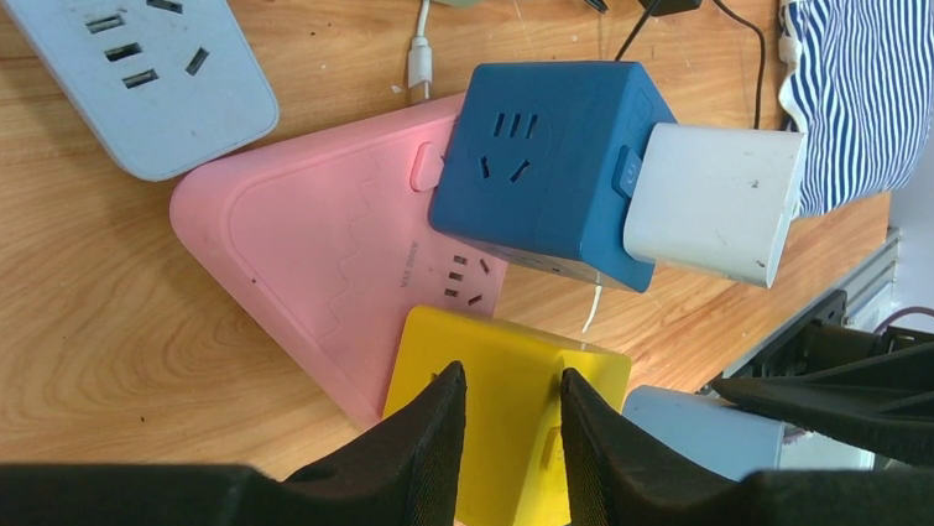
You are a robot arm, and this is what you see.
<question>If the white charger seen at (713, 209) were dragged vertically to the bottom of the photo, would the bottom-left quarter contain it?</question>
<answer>no</answer>
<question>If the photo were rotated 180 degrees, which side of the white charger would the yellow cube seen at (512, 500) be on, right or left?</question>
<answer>right</answer>
